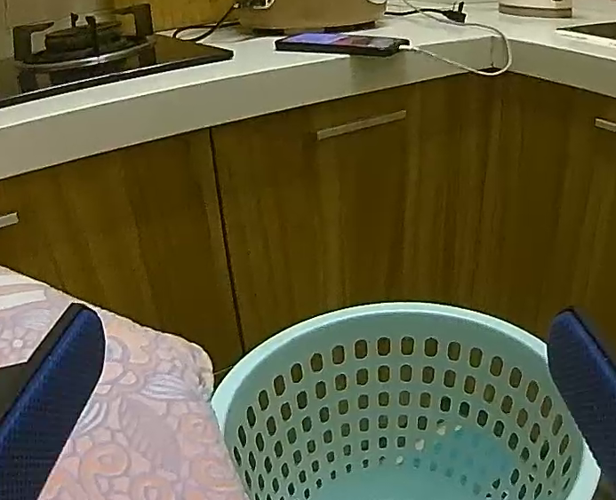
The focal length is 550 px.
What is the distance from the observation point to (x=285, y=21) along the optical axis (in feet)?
2.517

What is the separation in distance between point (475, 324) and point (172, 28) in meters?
0.834

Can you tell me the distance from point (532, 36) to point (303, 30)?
0.343 m

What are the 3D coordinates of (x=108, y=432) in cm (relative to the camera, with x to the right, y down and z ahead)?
(-11.4, 10.9, 29.0)

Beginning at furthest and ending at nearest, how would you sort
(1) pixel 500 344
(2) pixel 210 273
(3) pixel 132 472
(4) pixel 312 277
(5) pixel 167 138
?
(4) pixel 312 277 > (2) pixel 210 273 > (5) pixel 167 138 > (1) pixel 500 344 > (3) pixel 132 472

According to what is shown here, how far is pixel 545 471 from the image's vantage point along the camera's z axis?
0.378 meters

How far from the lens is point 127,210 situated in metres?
0.571

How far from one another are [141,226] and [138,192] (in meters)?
0.042

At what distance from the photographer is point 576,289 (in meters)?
0.771

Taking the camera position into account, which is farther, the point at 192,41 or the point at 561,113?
the point at 192,41

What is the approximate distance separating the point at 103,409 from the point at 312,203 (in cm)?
44.4

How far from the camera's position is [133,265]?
602 mm

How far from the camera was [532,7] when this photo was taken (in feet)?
3.031

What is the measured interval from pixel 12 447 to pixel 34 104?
1.773 feet

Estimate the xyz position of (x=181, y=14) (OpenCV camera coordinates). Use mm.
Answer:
(-253, -454, 983)

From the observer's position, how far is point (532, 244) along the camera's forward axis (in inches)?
32.60

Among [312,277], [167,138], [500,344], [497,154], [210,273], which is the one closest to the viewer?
[500,344]

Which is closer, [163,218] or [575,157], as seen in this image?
[163,218]

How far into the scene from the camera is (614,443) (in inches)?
3.12

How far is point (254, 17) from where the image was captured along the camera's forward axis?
2.551ft

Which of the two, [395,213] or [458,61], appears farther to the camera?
[395,213]

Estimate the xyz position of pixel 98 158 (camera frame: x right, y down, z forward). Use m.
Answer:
(-0.216, -0.088, 0.527)

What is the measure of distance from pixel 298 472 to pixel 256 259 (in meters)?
0.291
